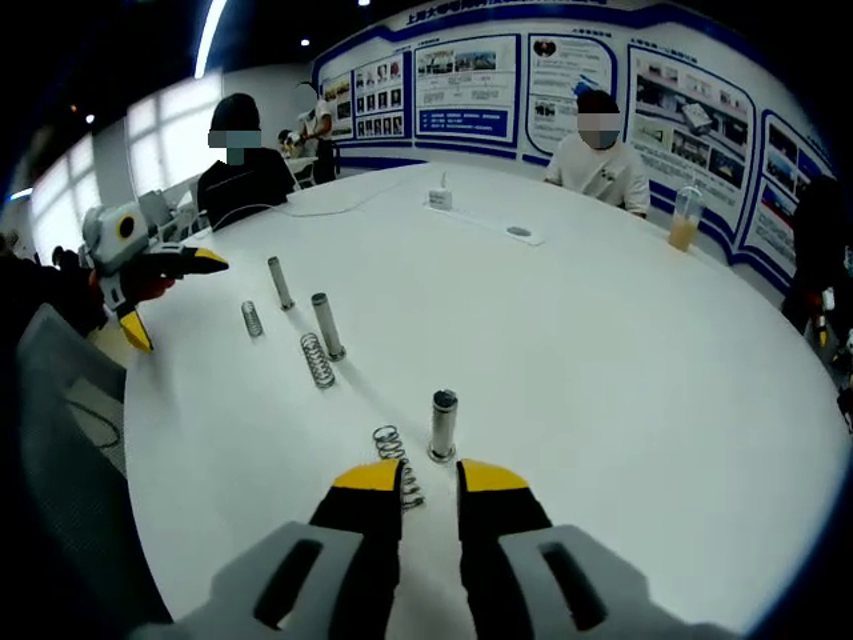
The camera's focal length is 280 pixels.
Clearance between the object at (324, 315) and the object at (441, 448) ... 103 mm
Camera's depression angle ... 39 deg
